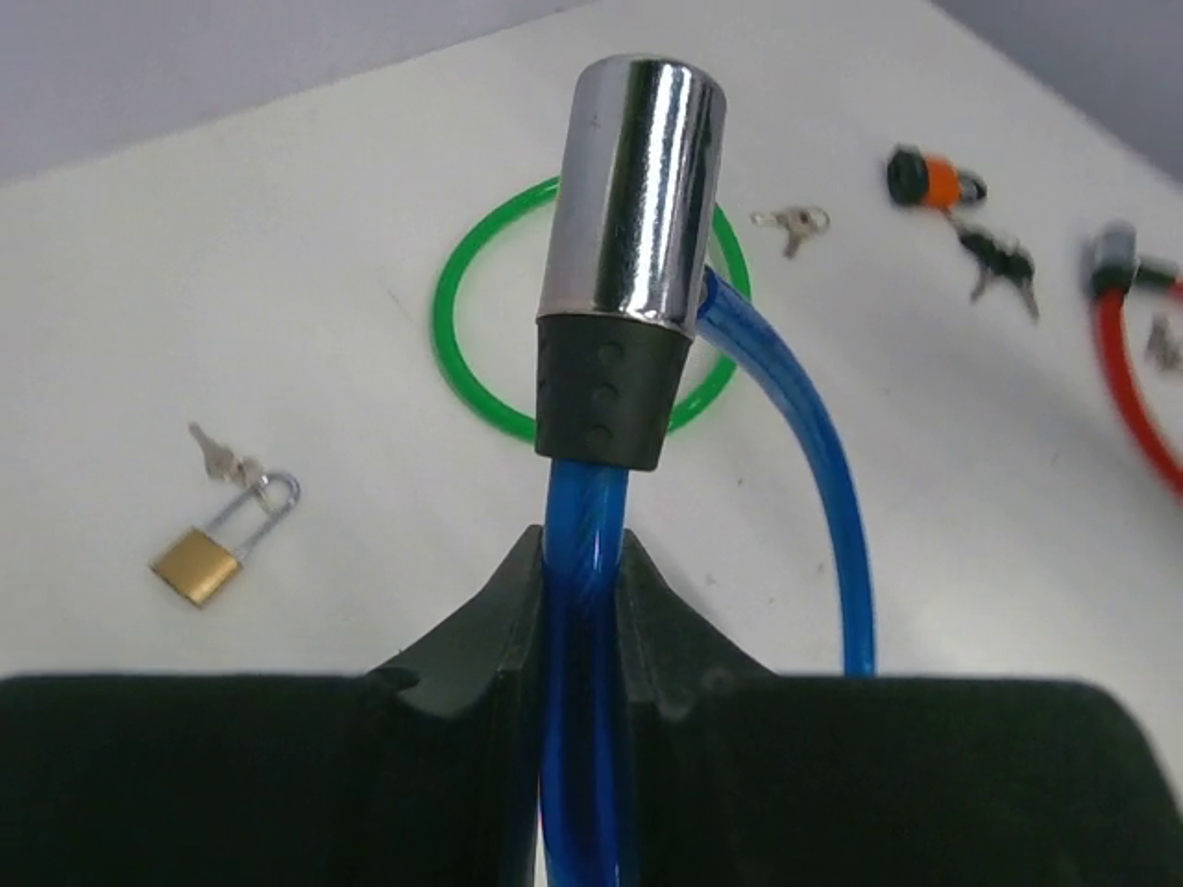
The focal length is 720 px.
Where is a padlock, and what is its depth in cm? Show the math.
Pixel: (198, 564)
Endpoints: (174, 589), (289, 474)
Apparent size = √((289 − 174)² + (589 − 474)²) = 163 px
Physical size ≈ 7.4 cm
Distance from the camera = focal length × physical size / apparent size = 720 × 7.4 / 163 = 32.7 cm
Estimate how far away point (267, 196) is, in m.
0.45
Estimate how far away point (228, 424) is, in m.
0.37
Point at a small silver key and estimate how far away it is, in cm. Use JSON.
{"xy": [803, 222], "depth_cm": 50.0}
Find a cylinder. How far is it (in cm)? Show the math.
Pixel: (642, 152)
Endpoints: (617, 315), (656, 57)
Apparent size = √((656 − 617)² + (315 − 57)²) = 261 px
Physical size ≈ 3.8 cm
Distance from the camera = focal length × physical size / apparent size = 720 × 3.8 / 261 = 10.5 cm
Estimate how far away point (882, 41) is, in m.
0.63
